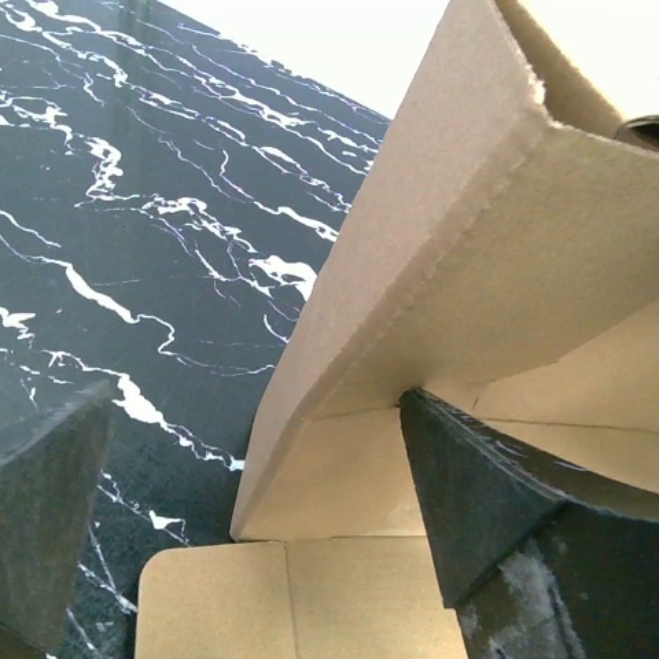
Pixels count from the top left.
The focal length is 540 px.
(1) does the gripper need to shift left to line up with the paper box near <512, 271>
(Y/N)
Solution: N.
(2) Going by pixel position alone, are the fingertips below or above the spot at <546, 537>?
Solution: Above.
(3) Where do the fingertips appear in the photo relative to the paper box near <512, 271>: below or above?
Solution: Below.
